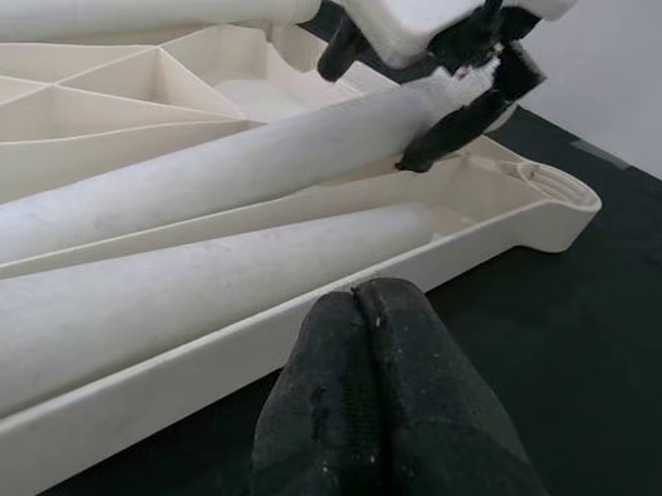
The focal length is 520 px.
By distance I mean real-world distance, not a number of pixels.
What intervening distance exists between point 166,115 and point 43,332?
131 millimetres

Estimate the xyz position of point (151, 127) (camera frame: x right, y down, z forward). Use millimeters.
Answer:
(-81, -55, 231)

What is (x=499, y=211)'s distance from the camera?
13.05 inches

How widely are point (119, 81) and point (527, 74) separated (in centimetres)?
22.1

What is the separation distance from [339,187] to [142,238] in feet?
0.322

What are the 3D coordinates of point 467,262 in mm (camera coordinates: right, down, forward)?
(76, 8, 285)

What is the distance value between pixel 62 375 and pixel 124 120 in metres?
0.142

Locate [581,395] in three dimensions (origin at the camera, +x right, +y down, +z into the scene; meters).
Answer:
(0.129, 0.076, 0.264)

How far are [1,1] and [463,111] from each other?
256 mm

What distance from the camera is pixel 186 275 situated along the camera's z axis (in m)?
0.176

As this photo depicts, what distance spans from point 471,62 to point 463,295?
0.143 m

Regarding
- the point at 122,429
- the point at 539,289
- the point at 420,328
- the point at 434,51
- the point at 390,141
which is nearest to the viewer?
the point at 420,328

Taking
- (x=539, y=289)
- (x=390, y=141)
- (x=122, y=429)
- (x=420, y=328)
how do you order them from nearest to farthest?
(x=420, y=328), (x=122, y=429), (x=390, y=141), (x=539, y=289)

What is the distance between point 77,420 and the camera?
0.140 m

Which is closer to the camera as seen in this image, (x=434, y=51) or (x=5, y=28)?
(x=434, y=51)

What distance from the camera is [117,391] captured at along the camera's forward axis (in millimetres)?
144

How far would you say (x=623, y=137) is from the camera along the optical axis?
0.519m

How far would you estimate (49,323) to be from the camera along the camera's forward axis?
0.146 metres

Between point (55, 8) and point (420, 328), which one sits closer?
point (420, 328)

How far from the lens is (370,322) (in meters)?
0.079

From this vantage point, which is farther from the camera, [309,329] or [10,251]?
[10,251]

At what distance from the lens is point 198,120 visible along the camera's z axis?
242 millimetres

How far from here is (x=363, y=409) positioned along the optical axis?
0.209ft
